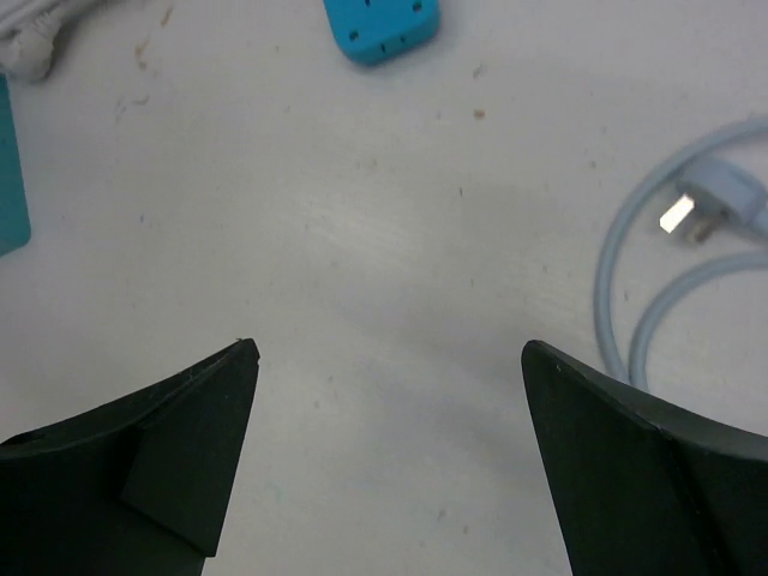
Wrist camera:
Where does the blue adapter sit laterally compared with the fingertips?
0.006 metres to the left
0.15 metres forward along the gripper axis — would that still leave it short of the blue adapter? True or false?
true
